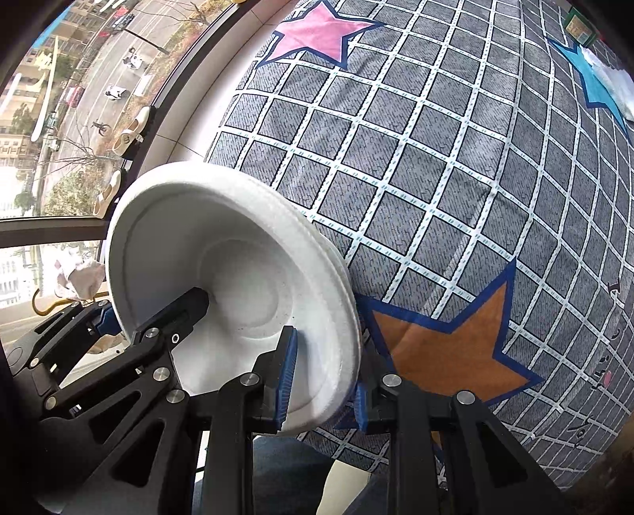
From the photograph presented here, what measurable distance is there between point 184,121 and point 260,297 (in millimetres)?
1037

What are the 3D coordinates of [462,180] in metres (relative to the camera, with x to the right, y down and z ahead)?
(0.111, -0.069, 0.156)

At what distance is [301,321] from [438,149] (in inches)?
6.38

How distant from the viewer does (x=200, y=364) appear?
14.7 centimetres

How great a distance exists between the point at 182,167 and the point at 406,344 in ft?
0.622

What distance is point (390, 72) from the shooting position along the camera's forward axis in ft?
0.516

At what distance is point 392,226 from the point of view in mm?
177

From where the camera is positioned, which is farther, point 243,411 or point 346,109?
point 346,109

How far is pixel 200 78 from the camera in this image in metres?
0.679

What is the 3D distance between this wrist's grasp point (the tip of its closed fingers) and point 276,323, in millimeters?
35

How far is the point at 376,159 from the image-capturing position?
0.571ft

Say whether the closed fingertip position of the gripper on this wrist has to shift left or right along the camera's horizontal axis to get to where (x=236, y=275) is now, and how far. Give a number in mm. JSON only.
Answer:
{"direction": "left", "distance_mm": 53}

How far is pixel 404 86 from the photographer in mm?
157

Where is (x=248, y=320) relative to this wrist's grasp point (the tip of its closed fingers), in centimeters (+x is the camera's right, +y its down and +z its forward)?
(-4.7, -0.2, 2.7)

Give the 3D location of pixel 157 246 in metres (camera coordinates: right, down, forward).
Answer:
(-0.098, -0.014, 0.127)

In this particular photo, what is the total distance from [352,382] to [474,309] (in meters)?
0.134

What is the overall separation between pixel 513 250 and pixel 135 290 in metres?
0.281

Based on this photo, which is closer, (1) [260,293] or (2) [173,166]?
(2) [173,166]

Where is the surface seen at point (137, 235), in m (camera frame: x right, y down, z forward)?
(-0.104, -0.020, 0.113)

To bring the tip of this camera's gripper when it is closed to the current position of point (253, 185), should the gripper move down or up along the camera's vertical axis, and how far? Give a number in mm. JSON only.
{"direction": "up", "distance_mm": 63}

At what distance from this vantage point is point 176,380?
7.3 cm

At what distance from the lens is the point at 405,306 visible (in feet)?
0.591

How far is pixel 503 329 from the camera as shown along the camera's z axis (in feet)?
0.515

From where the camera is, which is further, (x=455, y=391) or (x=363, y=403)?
(x=455, y=391)

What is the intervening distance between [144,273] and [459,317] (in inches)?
9.06
